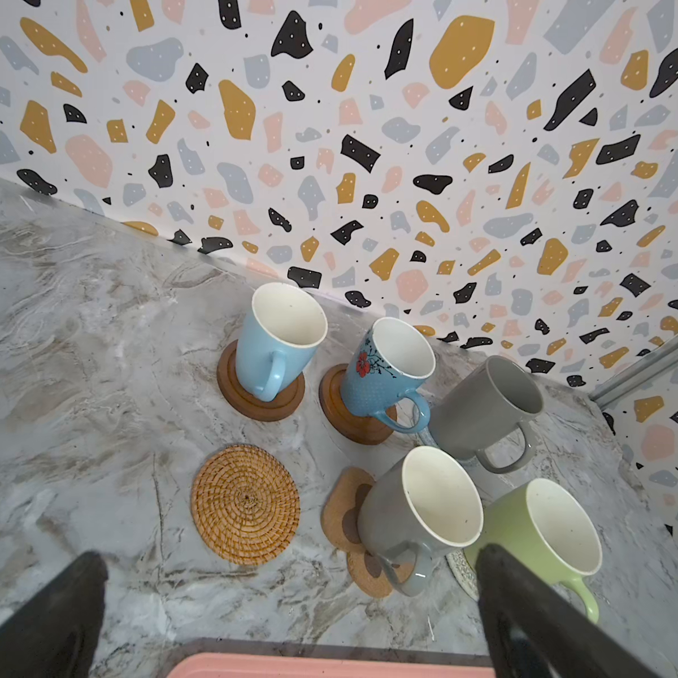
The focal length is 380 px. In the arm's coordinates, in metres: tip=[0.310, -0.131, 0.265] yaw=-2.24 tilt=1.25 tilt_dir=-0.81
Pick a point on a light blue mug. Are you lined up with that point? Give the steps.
Light blue mug: pixel (293, 328)
Spot straight below the gripper: (148, 673)
Offset right in the picture ≈ 0.076 m
Offset up in the picture ≈ 0.274 m
Picture right, in the arm's axes = (cos(yaw), sin(yaw)) = (cos(-2.24), sin(-2.24)) = (-0.620, -0.784)
Picture up, in the arm's axes = (-sin(yaw), cos(yaw)) = (0.784, -0.620)
Move = offset right · picture right + offset up · picture up = 0.076 · (-0.620, -0.784) + 0.274 · (0.784, -0.620) = (0.168, -0.229) m
Goal = tip + move = (0.310, -0.131) + (0.168, -0.229) = (0.478, -0.360) m
Distance to move = √(0.168² + (-0.229)²) = 0.284 m
Lined up (within 0.02 m)? 0.284 ≥ 0.02, so no
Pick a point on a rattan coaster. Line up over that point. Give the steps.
Rattan coaster: pixel (244, 495)
Spot straight below the gripper: (148, 673)
Offset right in the picture ≈ 0.058 m
Offset up in the picture ≈ 0.126 m
Picture right, in the arm's axes = (cos(yaw), sin(yaw)) = (cos(-2.24), sin(-2.24)) = (-0.620, -0.784)
Picture up, in the arm's axes = (-sin(yaw), cos(yaw)) = (0.784, -0.620)
Move = offset right · picture right + offset up · picture up = 0.058 · (-0.620, -0.784) + 0.126 · (0.784, -0.620) = (0.063, -0.124) m
Goal = tip + move = (0.310, -0.131) + (0.063, -0.124) = (0.373, -0.255) m
Distance to move = √(0.063² + (-0.124)²) = 0.139 m
Lined up before moving (within 0.02 m)? 0.139 ≥ 0.02, so no
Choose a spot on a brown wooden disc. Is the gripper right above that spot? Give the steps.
Brown wooden disc: pixel (248, 405)
Spot straight below the gripper: (148, 673)
Offset right in the picture ≈ 0.052 m
Offset up in the picture ≈ 0.217 m
Picture right, in the arm's axes = (cos(yaw), sin(yaw)) = (cos(-2.24), sin(-2.24)) = (-0.620, -0.784)
Picture up, in the arm's axes = (-sin(yaw), cos(yaw)) = (0.784, -0.620)
Move = offset right · picture right + offset up · picture up = 0.052 · (-0.620, -0.784) + 0.217 · (0.784, -0.620) = (0.138, -0.175) m
Goal = tip + move = (0.310, -0.131) + (0.138, -0.175) = (0.448, -0.306) m
Distance to move = √(0.138² + (-0.175)²) = 0.223 m
Lined up (within 0.02 m)? 0.223 ≥ 0.02, so no
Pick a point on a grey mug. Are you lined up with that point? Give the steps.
Grey mug: pixel (496, 401)
Spot straight below the gripper: (148, 673)
Offset right in the picture ≈ 0.310 m
Offset up in the picture ≈ 0.225 m
Picture right, in the arm's axes = (cos(yaw), sin(yaw)) = (cos(-2.24), sin(-2.24)) = (-0.620, -0.784)
Picture up, in the arm's axes = (-sin(yaw), cos(yaw)) = (0.784, -0.620)
Move = offset right · picture right + offset up · picture up = 0.310 · (-0.620, -0.784) + 0.225 · (0.784, -0.620) = (-0.016, -0.383) m
Goal = tip + move = (0.310, -0.131) + (-0.016, -0.383) = (0.294, -0.514) m
Distance to move = √((-0.016)² + (-0.383)²) = 0.383 m
Lined up (within 0.02 m)? 0.383 ≥ 0.02, so no
